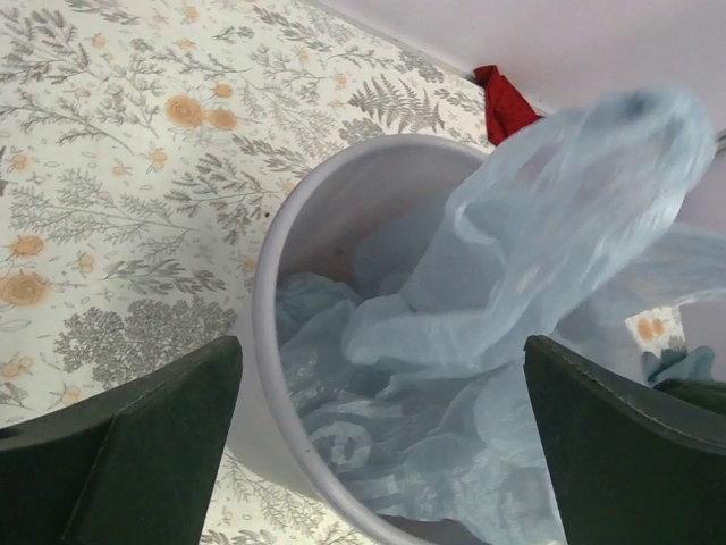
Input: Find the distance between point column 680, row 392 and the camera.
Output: Somewhere near 20.1 centimeters.
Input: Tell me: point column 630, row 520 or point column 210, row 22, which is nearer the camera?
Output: Looks like point column 630, row 520.
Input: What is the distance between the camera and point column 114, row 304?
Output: Estimated at 44.8 centimeters.
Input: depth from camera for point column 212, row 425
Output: Looks like 12.6 centimeters.
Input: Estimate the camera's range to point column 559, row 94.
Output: It's about 83.7 centimeters away.
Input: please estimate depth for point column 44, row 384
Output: I'd say 40.7 centimeters.
